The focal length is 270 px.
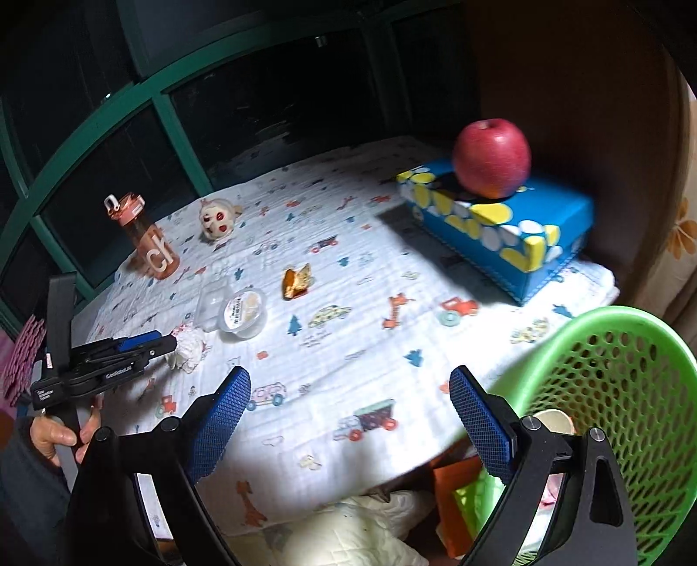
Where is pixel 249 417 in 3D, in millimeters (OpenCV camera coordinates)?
(-101, 124, 244)

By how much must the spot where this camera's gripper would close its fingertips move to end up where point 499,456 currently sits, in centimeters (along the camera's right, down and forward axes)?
(4.5, 1.2, -6.8)

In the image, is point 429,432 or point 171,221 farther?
point 171,221

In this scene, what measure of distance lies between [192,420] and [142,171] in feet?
2.677

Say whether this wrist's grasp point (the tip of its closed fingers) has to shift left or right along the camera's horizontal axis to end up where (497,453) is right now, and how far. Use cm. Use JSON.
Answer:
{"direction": "right", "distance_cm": 4.5}

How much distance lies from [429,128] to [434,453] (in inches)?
30.98

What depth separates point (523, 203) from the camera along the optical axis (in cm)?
21.9

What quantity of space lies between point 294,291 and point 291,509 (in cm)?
25.8

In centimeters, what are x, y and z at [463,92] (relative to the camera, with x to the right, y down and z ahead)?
(26.5, -47.2, 44.1)

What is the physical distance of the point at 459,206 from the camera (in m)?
0.250

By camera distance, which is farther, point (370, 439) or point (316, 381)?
point (316, 381)

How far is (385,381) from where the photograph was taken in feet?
0.769

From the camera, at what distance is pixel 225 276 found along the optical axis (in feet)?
1.435

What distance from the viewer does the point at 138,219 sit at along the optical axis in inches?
16.57

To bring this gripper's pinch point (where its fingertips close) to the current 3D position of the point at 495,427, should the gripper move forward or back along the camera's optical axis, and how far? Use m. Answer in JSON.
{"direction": "back", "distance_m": 0.061}

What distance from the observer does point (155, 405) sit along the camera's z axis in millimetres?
279

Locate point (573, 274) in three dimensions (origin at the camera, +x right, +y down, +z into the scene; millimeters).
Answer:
(270, -27, 238)

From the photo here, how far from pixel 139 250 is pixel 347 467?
1.925 feet

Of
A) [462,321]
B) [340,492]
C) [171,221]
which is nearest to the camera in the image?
[340,492]

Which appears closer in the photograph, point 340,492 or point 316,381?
point 340,492

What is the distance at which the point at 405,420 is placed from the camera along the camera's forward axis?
203 mm

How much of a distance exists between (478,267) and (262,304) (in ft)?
0.846

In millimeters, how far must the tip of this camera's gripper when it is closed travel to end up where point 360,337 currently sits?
152

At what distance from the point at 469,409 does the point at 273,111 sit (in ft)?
2.575

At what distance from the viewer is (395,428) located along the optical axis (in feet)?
0.659

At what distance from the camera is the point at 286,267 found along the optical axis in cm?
40.2

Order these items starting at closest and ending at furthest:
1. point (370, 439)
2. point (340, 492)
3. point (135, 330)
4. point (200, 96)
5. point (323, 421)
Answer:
point (340, 492), point (370, 439), point (323, 421), point (135, 330), point (200, 96)
